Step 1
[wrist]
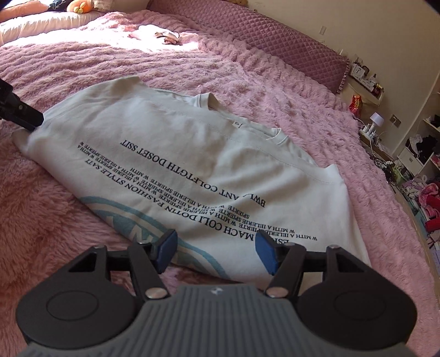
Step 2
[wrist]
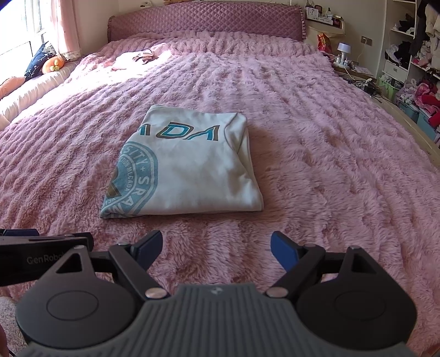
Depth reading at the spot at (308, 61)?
1091 millimeters

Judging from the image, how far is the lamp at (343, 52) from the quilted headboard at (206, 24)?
1267 millimeters

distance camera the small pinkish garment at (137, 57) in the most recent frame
1176 millimeters

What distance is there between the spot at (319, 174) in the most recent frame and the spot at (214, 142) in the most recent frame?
196 millimeters

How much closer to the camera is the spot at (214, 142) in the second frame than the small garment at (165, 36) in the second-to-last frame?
662 millimeters

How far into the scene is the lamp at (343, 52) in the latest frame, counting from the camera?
1105 millimeters

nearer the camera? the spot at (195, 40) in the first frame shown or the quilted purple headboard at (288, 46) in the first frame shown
the spot at (195, 40) in the first frame shown

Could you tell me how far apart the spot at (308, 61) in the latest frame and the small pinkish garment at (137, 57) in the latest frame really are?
1183 millimeters

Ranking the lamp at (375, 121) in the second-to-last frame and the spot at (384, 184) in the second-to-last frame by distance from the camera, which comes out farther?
the lamp at (375, 121) in the second-to-last frame

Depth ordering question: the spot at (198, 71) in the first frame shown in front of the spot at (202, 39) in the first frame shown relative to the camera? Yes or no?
yes

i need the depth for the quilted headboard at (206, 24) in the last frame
1539 millimeters

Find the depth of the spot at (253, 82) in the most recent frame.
703 millimeters

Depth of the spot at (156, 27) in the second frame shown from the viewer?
1566 millimeters

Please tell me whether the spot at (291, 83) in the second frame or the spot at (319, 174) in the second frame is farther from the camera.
the spot at (291, 83) in the second frame

